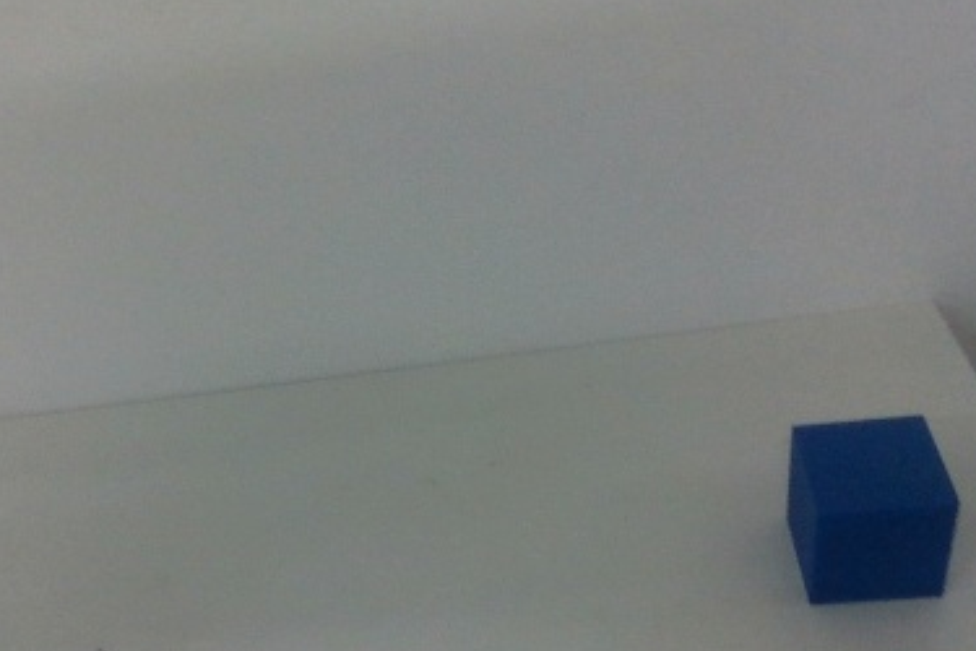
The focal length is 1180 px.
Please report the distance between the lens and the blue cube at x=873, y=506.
438 millimetres.

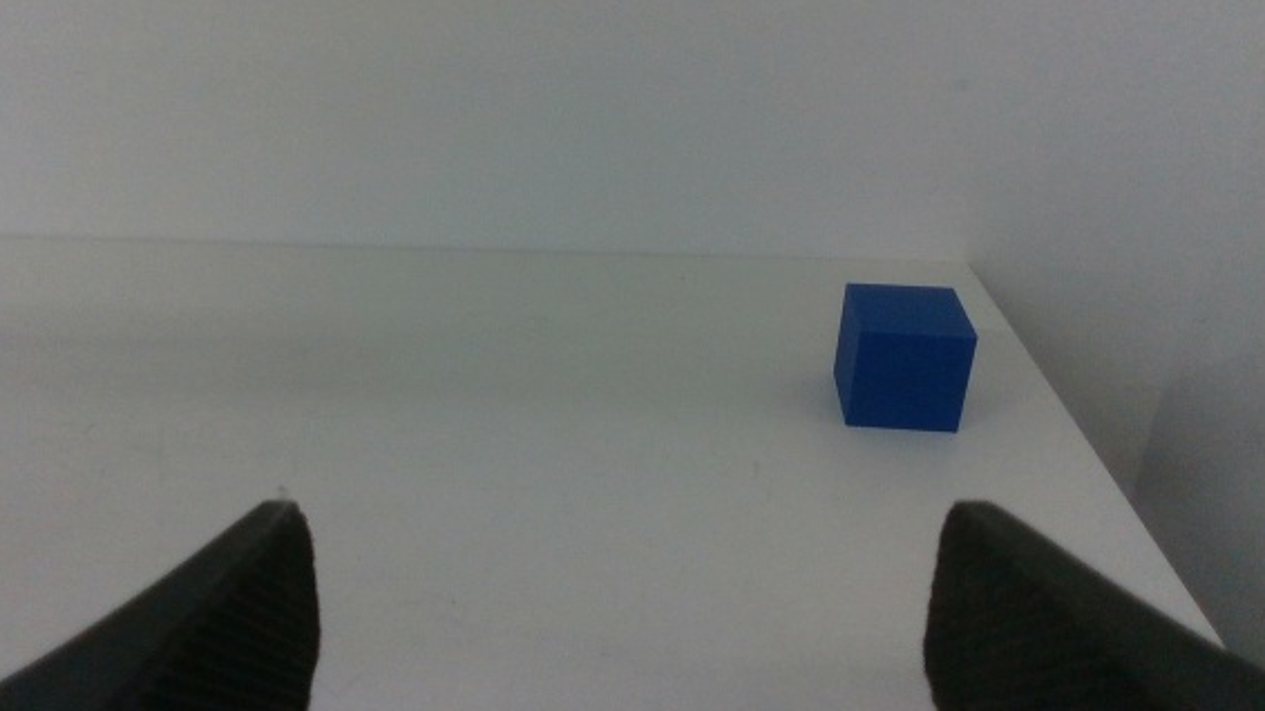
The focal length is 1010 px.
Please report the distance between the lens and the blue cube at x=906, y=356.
455 millimetres.

